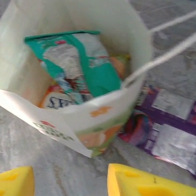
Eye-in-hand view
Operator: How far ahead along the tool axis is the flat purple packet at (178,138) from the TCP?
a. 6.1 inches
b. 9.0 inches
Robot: b.
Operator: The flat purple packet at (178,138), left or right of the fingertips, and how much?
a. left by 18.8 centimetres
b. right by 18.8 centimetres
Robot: b.
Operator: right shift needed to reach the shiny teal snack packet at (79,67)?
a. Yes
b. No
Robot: a.
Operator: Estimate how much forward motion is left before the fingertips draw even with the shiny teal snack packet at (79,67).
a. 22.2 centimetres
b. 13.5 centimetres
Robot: a.
